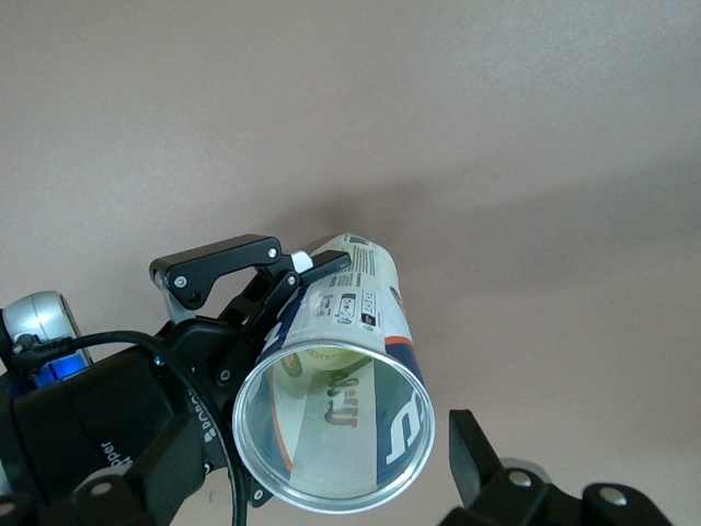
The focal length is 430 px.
Along the gripper's own axes, the can located at column 334, row 422 is offset from the fingertips by 1 mm right, 34 mm down and 63 mm forward.
